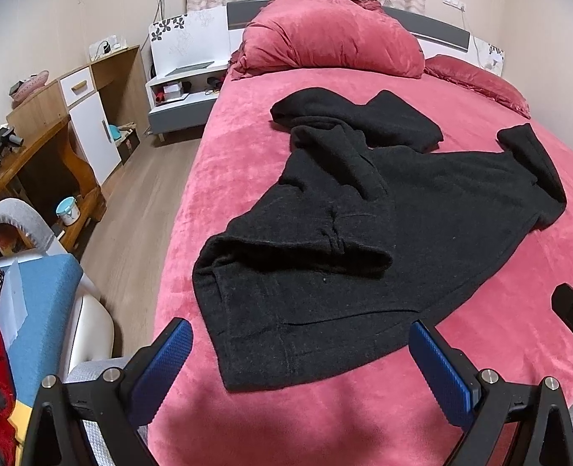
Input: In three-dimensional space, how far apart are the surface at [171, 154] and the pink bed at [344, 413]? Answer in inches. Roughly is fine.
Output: Straight line: 64 inches.
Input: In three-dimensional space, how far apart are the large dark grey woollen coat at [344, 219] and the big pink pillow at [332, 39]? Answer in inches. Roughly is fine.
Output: Straight line: 39 inches.
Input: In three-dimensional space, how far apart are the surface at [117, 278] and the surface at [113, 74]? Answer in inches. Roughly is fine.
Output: Straight line: 62 inches.
